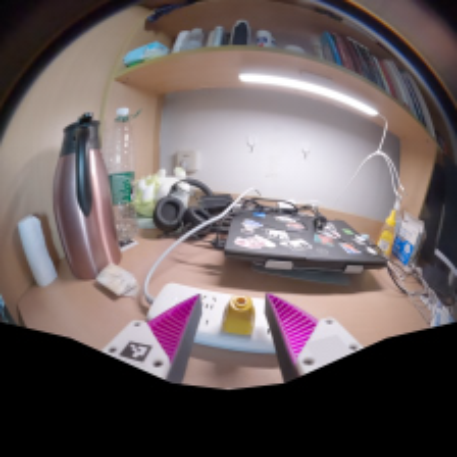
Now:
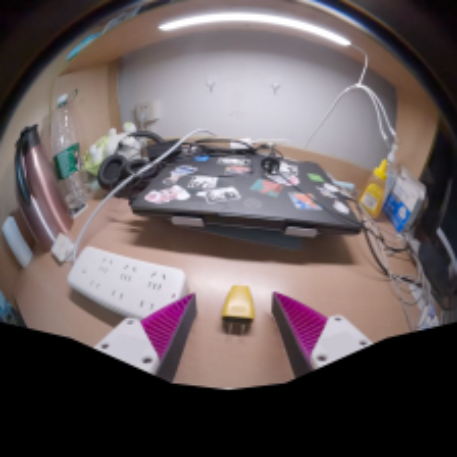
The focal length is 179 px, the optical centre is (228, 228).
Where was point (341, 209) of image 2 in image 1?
[371, 251]
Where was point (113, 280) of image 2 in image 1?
hidden
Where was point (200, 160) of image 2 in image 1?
[259, 215]
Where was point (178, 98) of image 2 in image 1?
[220, 154]
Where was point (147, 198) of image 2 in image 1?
[238, 243]
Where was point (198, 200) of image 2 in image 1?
[285, 248]
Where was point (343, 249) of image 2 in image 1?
[372, 280]
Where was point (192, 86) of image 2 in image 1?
[234, 144]
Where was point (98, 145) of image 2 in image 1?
[149, 182]
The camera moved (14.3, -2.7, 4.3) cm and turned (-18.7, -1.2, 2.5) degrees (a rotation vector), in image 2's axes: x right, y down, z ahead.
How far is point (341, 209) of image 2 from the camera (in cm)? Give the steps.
Match in image 1: (371, 251)
Lens distortion: too large to triangulate
Estimated depth ≈ 24.9 cm
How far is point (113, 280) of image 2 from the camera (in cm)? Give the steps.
Match in image 1: hidden, so can't triangulate
Estimated depth ≈ 17.6 cm
